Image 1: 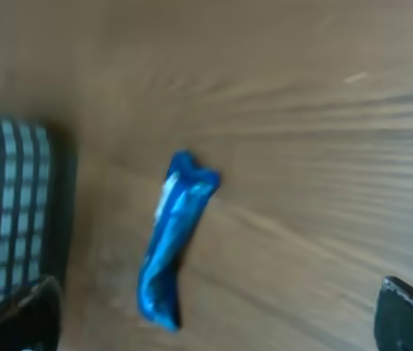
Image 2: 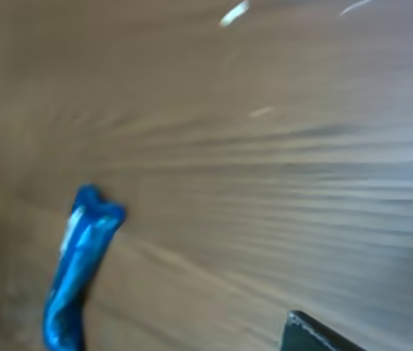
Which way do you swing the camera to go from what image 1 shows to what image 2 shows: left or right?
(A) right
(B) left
(A) right

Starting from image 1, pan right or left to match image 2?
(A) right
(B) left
(A) right

